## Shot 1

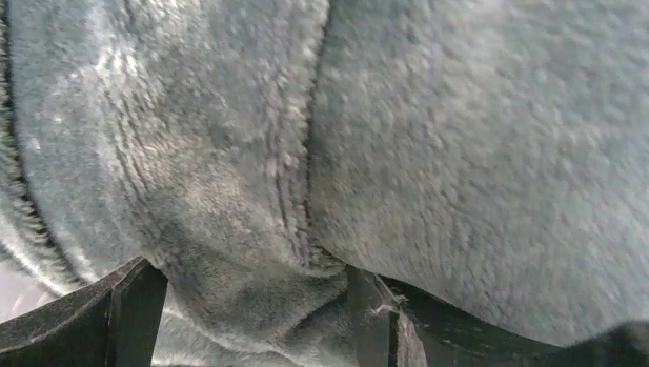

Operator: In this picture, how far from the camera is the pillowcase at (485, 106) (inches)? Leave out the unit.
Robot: 3.4
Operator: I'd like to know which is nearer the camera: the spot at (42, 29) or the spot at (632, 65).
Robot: spot at (632, 65)
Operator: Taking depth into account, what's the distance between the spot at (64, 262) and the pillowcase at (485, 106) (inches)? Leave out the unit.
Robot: 5.6
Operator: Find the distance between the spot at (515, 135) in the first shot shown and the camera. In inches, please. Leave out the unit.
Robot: 3.4
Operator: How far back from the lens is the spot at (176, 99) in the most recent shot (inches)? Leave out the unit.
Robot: 4.4
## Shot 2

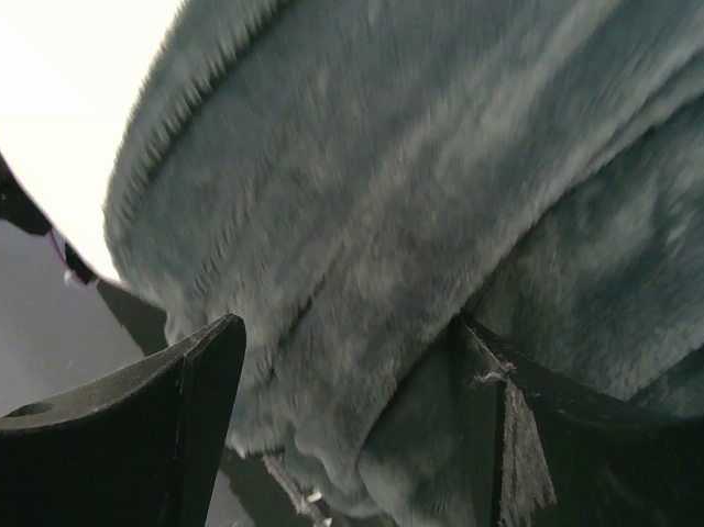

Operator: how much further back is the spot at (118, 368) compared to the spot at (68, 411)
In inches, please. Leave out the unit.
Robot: 16.8
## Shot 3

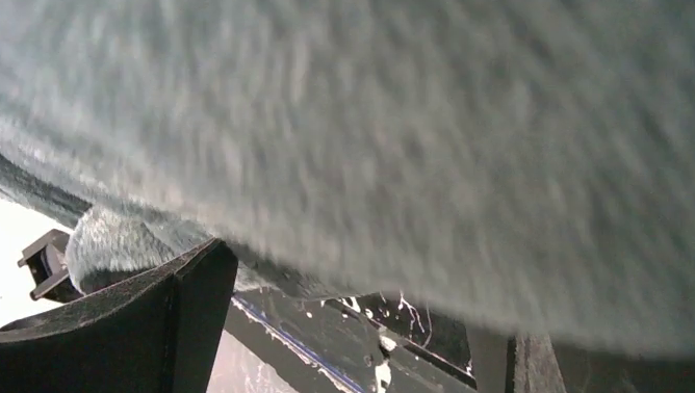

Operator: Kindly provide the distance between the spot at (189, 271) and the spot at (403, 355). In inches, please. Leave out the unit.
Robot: 9.3
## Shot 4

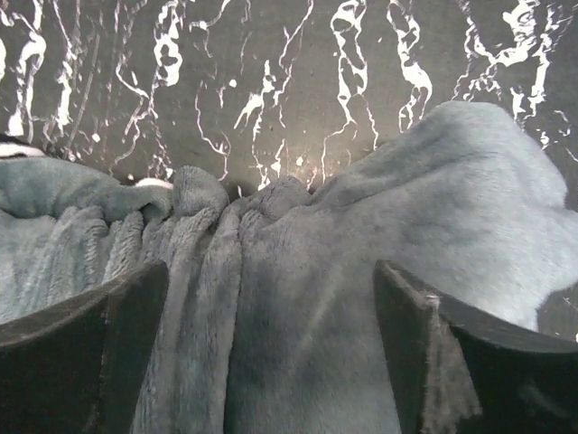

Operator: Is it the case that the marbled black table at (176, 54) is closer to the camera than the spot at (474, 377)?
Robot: No
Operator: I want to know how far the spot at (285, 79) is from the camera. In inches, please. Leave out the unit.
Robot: 13.5
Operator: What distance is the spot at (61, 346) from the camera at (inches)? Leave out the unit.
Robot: 3.1
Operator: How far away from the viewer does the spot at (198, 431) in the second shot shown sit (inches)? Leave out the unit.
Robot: 4.3
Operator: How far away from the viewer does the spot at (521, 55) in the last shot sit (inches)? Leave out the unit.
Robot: 12.8
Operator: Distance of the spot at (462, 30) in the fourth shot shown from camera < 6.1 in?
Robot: No
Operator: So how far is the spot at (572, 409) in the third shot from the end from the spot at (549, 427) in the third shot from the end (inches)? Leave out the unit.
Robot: 0.2
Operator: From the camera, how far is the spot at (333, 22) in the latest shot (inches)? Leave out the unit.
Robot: 13.2
